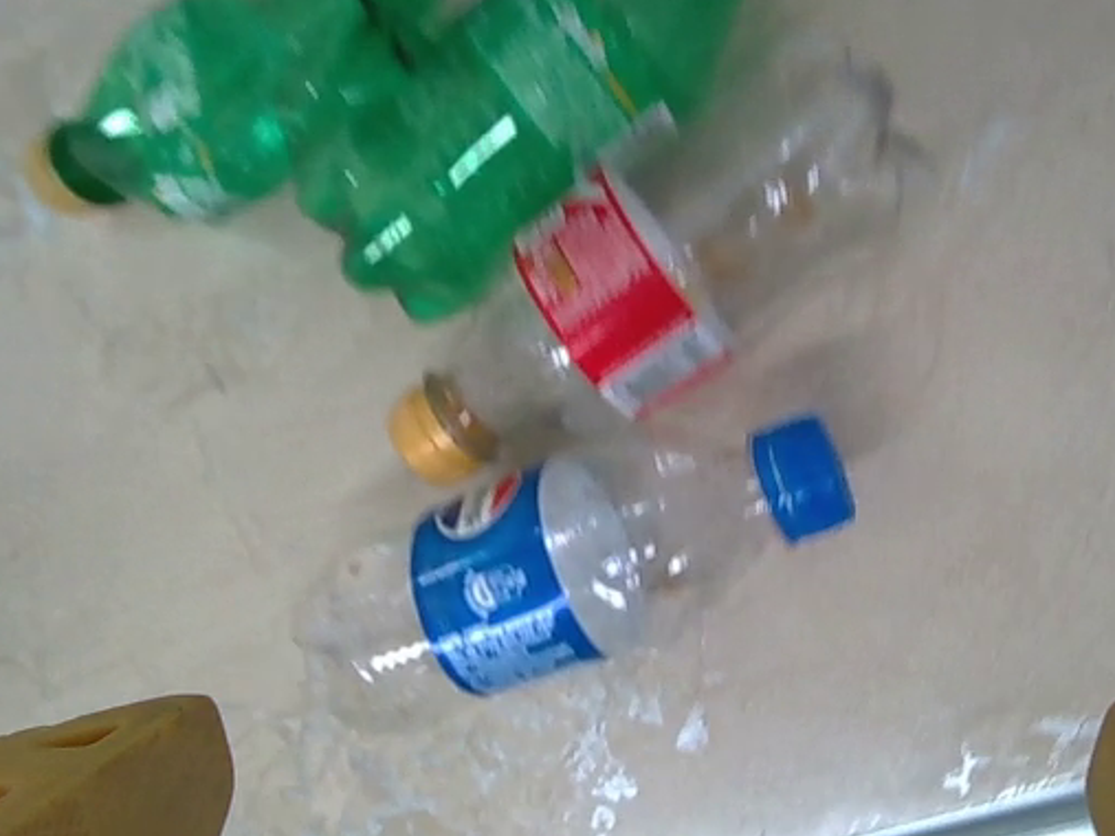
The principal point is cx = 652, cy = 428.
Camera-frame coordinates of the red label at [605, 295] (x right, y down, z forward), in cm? (-1.1, -3.2, 20.8)
